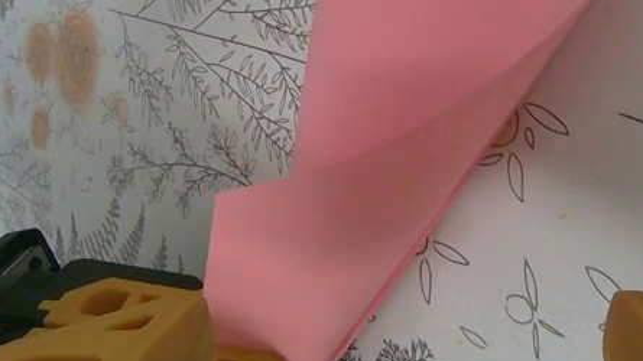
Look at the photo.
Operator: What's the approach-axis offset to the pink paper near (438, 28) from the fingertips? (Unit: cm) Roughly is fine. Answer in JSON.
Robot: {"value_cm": 6}
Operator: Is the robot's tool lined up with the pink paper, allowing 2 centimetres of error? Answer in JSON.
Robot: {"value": false}
